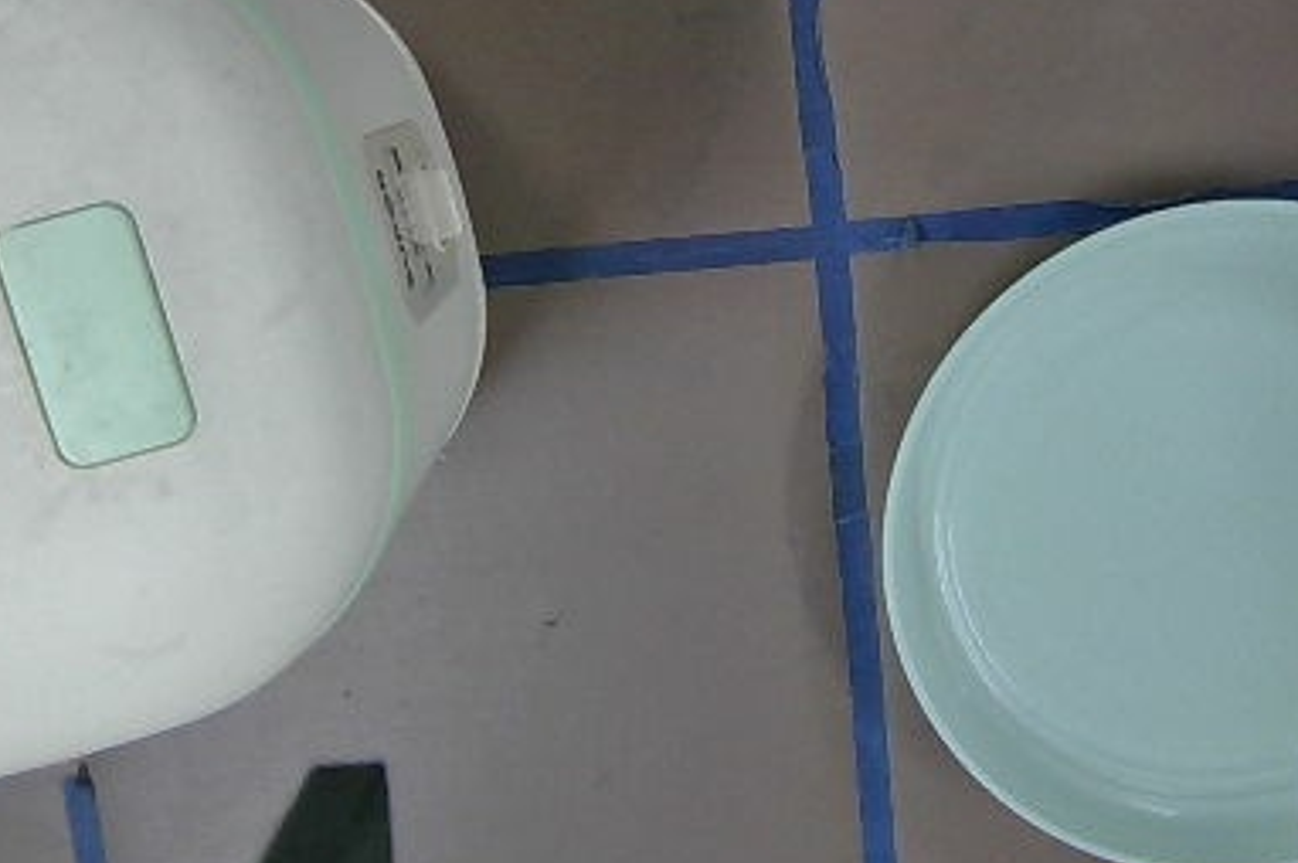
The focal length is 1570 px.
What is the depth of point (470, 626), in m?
0.481
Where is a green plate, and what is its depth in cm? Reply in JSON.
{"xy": [1241, 487], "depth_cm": 46.2}
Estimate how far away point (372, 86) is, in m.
0.365
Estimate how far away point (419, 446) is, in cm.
33.9
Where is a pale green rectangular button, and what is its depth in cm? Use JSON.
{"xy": [79, 283], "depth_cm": 27.8}
